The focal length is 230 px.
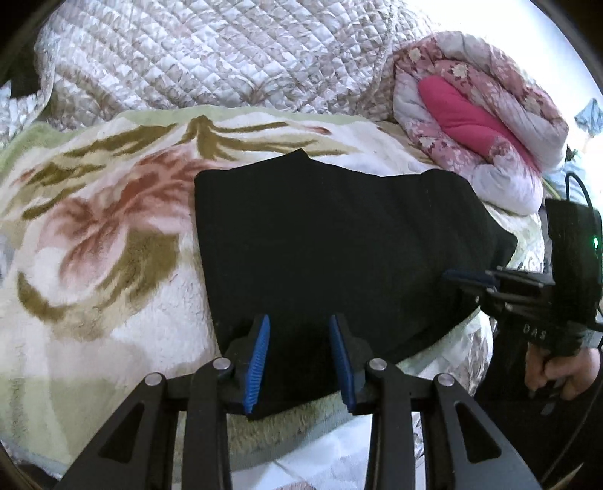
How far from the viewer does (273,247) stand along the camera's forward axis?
0.160 metres

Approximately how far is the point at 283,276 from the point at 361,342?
72 mm

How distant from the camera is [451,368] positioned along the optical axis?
15.1cm

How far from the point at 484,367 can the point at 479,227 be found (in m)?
0.181

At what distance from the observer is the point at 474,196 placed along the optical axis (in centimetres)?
27.8

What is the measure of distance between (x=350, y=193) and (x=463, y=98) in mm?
443

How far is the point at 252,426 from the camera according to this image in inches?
3.79

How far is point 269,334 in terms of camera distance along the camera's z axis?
0.116 meters

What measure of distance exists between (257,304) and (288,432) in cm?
7.7

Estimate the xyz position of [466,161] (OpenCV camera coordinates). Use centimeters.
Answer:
(36.1, -20.8, 37.0)

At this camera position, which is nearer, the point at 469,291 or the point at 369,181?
the point at 469,291

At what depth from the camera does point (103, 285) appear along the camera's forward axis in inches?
4.73

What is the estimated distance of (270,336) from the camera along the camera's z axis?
12.3 cm

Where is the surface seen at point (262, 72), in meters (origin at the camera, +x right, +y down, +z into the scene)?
(-0.069, -0.365, 0.345)

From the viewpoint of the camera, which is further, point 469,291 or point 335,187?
point 335,187

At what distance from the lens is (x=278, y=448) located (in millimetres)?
95

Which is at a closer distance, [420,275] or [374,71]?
[420,275]
